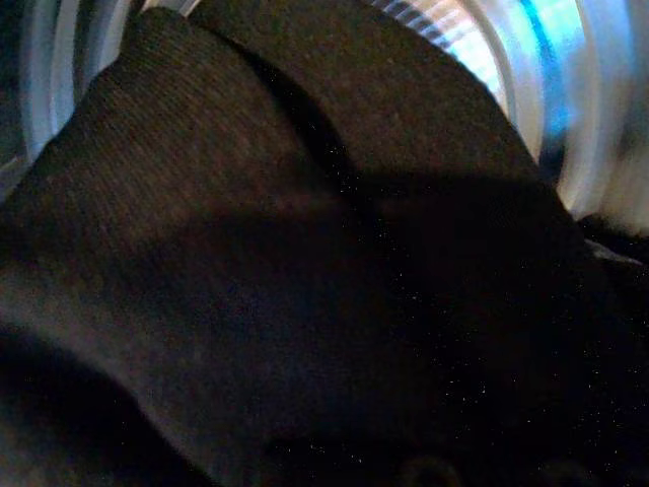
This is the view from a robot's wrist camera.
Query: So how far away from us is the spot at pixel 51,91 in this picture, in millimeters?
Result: 378
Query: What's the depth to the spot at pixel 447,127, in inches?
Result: 2.6
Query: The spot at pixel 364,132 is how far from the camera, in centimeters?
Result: 6.5
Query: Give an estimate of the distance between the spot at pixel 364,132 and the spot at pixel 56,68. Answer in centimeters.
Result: 42.2
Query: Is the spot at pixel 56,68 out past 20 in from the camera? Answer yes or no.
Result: No
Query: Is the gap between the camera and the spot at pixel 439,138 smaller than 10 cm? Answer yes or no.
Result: Yes
